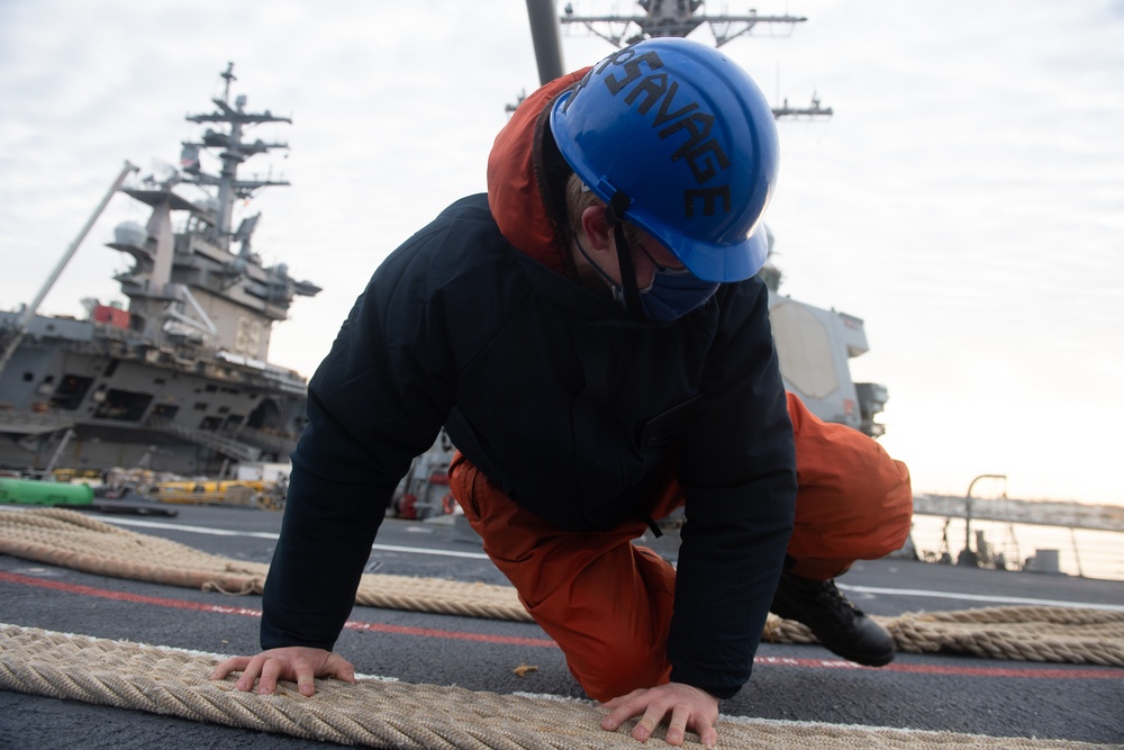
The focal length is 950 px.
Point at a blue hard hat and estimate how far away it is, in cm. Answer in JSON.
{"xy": [677, 150], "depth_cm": 104.2}
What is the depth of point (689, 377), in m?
1.179
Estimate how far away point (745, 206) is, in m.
1.063
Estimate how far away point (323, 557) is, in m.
1.201
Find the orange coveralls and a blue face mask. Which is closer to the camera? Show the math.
Orange coveralls: at (642, 586), depth ~ 139.8 cm
Blue face mask: at (663, 290), depth ~ 108.5 cm
Depths: 108.5 < 139.8
Answer: blue face mask
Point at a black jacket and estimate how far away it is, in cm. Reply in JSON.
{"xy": [545, 432], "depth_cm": 117.1}
